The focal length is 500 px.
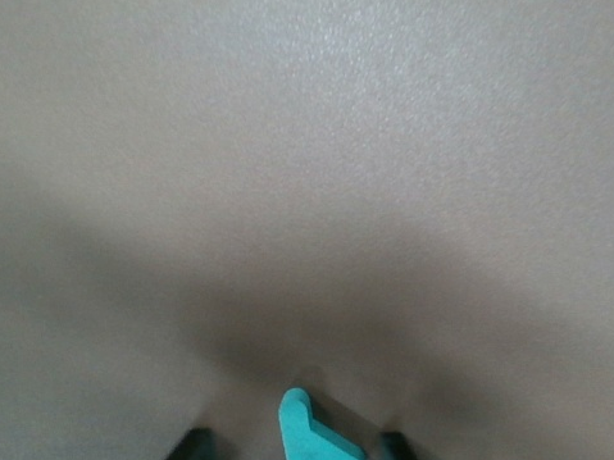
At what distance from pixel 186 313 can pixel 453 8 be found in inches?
4.26

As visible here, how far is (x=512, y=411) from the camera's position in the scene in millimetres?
138

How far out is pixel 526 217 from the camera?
0.132m

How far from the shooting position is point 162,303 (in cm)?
14.2

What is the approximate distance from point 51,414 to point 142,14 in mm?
117

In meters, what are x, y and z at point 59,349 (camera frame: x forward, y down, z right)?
(0.146, 0.035, -0.072)

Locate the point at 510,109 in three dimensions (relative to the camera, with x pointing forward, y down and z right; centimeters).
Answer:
(13.0, -3.1, 5.3)

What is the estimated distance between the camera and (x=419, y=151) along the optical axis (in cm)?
13.3

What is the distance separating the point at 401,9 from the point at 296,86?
0.108ft

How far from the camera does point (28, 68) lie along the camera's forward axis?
138mm

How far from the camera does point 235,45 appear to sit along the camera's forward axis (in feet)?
0.437

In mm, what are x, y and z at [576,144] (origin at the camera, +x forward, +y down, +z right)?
(129, -23, 71)

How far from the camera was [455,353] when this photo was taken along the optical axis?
137mm

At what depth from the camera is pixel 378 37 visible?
13.0 centimetres

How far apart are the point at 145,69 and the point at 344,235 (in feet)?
0.224

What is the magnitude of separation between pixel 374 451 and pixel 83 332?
92mm

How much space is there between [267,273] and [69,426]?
77mm

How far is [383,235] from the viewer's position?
0.445ft
